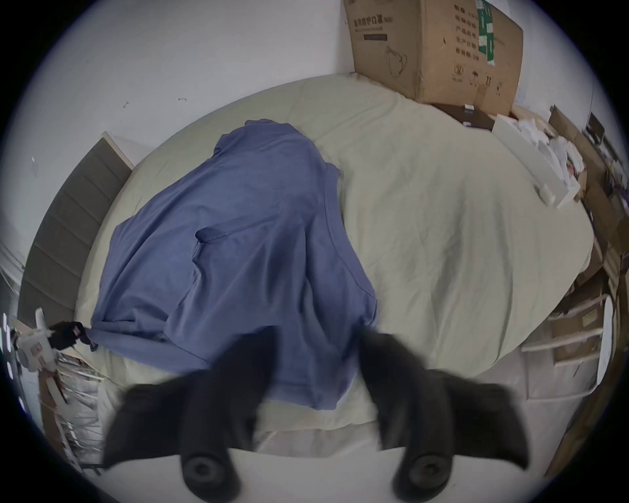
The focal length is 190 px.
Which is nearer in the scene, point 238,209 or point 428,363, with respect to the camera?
point 428,363

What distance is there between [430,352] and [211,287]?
0.264 m

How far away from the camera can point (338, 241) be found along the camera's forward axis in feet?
0.724

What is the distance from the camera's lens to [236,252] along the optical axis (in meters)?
0.240

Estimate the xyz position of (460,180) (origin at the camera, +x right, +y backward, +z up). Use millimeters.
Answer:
(232, -222, 112)

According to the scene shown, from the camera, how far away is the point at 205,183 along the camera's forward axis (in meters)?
0.336

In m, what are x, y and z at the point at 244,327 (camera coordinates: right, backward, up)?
(-0.078, -0.188, -0.084)

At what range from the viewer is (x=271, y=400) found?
0.513 ft

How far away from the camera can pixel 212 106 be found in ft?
2.264

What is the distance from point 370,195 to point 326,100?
1.393 feet

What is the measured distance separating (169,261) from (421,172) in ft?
1.437

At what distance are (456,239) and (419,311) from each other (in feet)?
0.344

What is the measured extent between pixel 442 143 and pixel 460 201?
0.538ft

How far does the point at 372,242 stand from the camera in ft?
0.657

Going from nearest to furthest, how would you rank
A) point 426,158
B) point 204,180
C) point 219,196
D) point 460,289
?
point 460,289 < point 426,158 < point 219,196 < point 204,180

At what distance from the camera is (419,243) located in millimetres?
190

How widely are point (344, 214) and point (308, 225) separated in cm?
4.9

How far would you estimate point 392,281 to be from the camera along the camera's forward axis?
0.580ft

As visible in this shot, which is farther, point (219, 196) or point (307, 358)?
point (219, 196)

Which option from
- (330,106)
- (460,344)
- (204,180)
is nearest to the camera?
(460,344)

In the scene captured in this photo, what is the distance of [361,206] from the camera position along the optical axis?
8.81 inches

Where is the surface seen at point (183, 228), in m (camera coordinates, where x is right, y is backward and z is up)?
(-0.240, -0.287, 0.043)
